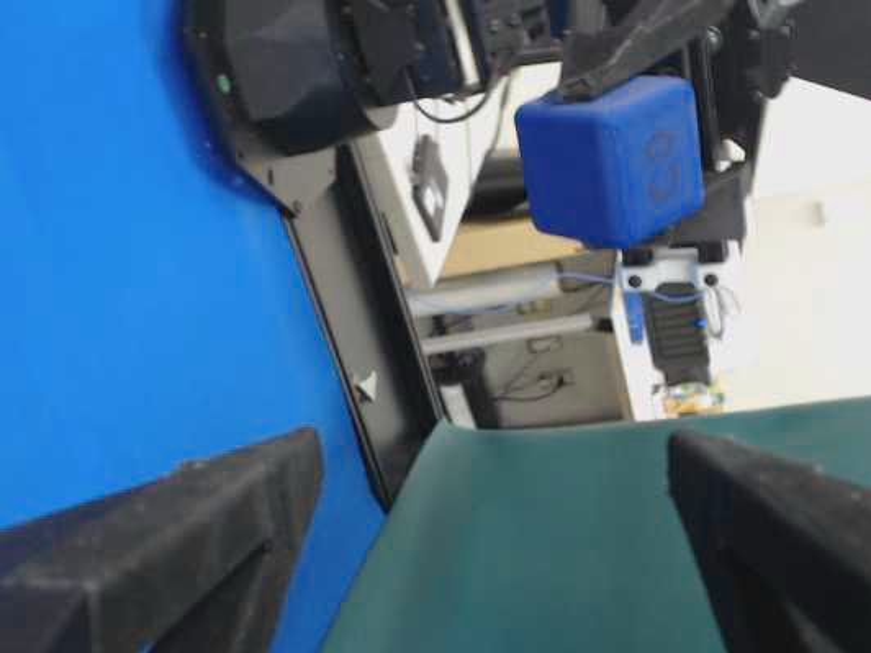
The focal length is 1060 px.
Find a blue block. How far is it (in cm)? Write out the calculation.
Location: (613, 162)
Opposite edges: (525, 180), (698, 151)
Span in the image = √((698 - 525)² + (180 - 151)²) = 175 px
Real span ≈ 5.2 cm
Distance = focal length · real span / span in the image = 1060 · 5.2 / 175 = 31.5 cm
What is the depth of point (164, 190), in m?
0.62
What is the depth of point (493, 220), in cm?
248.9
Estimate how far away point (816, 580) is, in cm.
10.4
